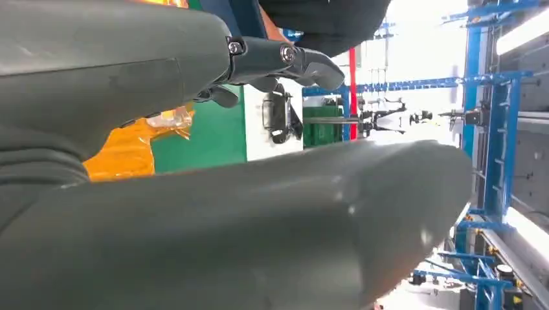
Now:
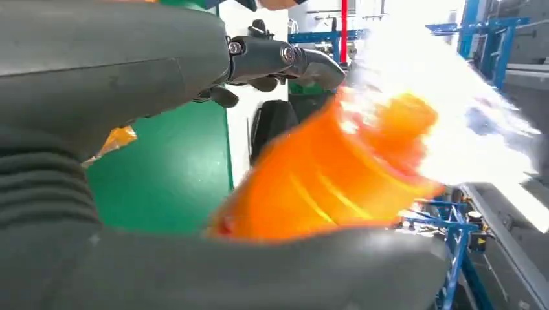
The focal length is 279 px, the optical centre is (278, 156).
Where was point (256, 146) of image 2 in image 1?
hidden
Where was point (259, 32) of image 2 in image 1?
[278, 95]
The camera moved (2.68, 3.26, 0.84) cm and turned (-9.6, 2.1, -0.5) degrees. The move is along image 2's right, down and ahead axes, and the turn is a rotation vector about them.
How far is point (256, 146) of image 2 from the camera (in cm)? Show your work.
Same point in image 1: hidden, so can't triangulate
Depth ~ 91.8 cm
